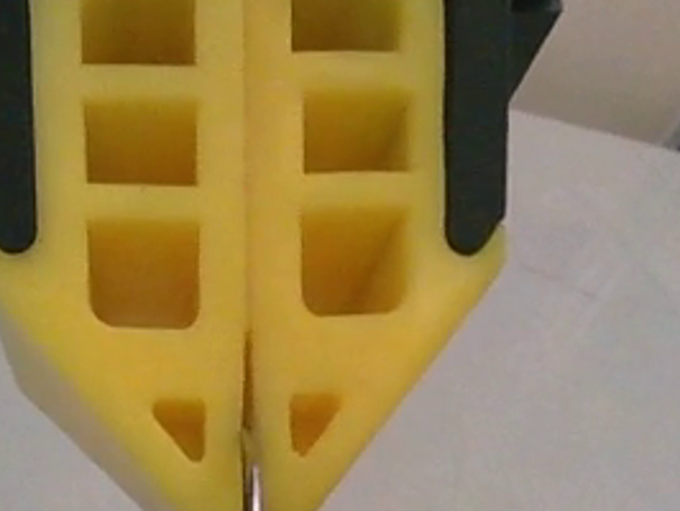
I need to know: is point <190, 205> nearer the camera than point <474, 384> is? Yes.
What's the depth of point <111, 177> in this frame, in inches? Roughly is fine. 4 in.
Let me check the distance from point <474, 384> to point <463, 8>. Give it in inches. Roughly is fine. 15 in.
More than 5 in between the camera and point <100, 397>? No.
